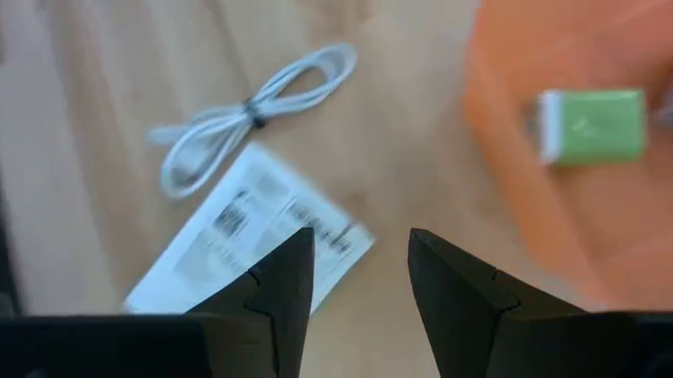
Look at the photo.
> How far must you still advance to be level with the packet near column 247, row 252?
about 0.060 m
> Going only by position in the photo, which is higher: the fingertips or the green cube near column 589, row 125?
the green cube near column 589, row 125
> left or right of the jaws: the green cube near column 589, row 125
right
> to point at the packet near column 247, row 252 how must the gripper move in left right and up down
left by 0.056 m and down by 0.038 m
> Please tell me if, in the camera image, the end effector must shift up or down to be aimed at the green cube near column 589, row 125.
up
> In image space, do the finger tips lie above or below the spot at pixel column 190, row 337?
above
